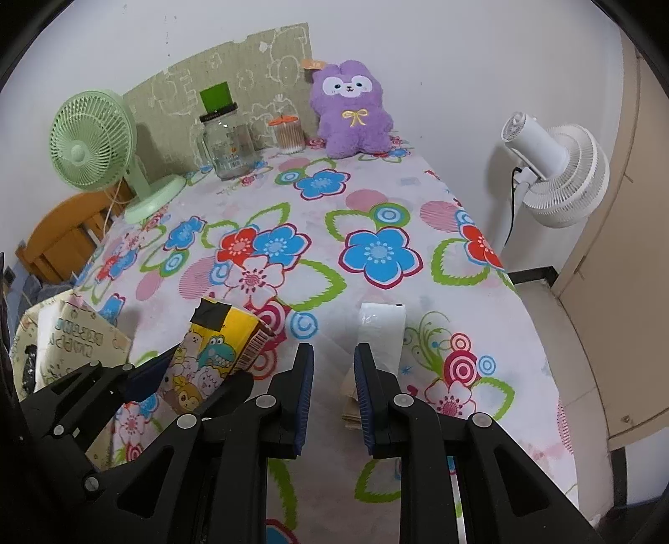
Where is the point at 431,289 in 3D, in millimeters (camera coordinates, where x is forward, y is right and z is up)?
(215, 87, -2)

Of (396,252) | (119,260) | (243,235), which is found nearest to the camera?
(396,252)

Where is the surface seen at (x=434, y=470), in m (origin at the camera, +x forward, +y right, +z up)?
(0.046, 0.024, -0.044)

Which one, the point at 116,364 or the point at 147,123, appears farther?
the point at 147,123

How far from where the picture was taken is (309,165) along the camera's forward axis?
0.410m

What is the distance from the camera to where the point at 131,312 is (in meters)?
0.252

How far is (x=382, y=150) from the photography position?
0.404 m

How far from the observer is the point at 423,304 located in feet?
0.680

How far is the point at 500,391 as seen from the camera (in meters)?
0.148

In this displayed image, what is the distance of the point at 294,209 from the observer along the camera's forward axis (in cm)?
32.3

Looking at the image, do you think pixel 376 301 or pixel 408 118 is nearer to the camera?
pixel 376 301

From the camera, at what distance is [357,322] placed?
20.6cm

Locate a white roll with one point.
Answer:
(381, 335)

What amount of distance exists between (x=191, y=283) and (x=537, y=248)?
3.965ft

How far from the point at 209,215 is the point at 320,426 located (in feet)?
1.116

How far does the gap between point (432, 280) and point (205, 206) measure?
0.368 m

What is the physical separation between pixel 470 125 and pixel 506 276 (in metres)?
0.508

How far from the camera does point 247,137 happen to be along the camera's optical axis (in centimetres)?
40.4
